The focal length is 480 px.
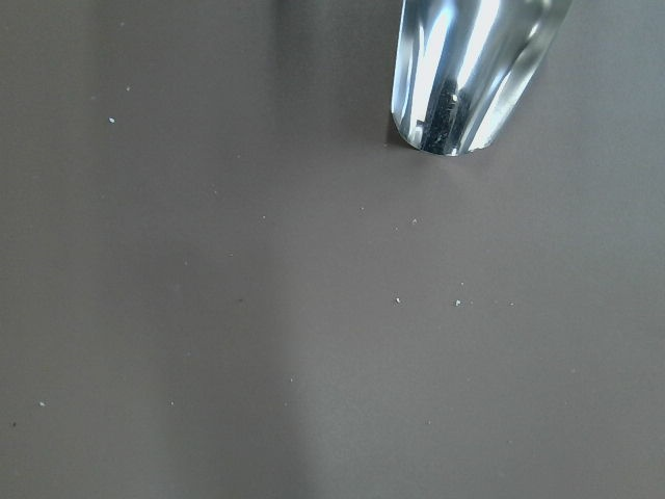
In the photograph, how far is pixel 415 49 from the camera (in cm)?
29.2

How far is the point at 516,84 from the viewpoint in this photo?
29.7cm

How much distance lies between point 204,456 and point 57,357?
0.12 metres

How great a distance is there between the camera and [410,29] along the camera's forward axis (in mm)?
291

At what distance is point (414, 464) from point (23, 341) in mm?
279

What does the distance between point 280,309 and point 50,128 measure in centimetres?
19.4

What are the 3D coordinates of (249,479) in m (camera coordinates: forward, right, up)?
(0.331, -0.058, -0.160)

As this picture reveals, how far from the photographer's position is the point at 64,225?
32.0 cm

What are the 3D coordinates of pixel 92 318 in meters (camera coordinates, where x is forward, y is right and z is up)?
(0.324, -0.163, -0.048)

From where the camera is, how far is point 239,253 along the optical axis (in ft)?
1.06

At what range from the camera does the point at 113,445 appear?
12.97 inches

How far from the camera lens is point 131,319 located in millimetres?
324

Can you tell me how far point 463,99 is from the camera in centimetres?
30.0

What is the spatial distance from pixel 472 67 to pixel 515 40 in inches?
1.16

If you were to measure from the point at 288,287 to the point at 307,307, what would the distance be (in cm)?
1.8

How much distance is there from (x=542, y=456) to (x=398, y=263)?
0.17 m

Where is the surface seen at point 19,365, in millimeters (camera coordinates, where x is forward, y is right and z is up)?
(326, -214, -80)

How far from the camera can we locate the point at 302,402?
1.078ft
